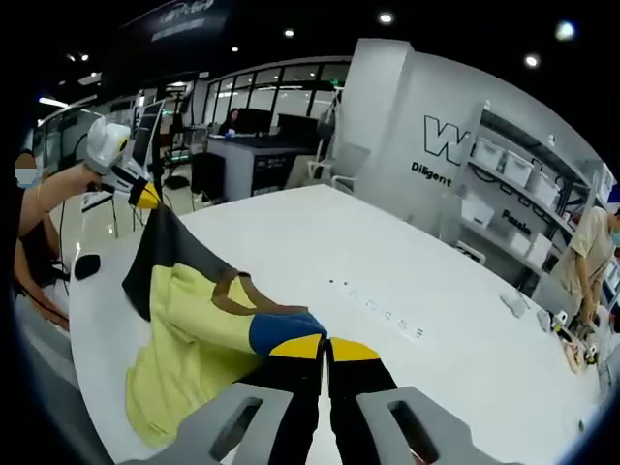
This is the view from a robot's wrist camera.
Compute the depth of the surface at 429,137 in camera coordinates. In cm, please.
194.3 cm

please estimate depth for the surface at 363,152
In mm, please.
1953 mm

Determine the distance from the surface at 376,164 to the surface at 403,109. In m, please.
0.818 m

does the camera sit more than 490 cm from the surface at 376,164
no

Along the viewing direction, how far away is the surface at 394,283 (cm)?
49.4 cm

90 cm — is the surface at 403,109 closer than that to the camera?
no

